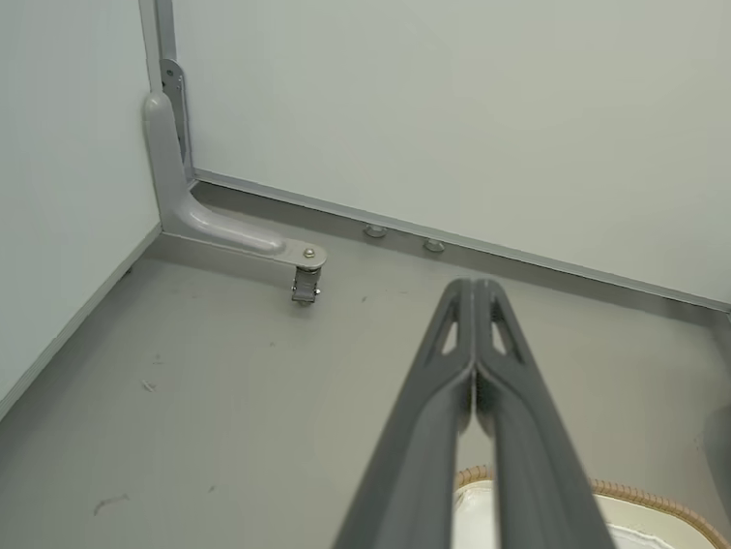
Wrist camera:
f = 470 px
**Which is further into the scene, point [309, 537] or point [309, 228]?**
Point [309, 228] is further away.

**nearer the camera? point [652, 1] or point [276, 33]**
Closer: point [652, 1]

**Range to point [686, 462]?**
59.4 cm from the camera.

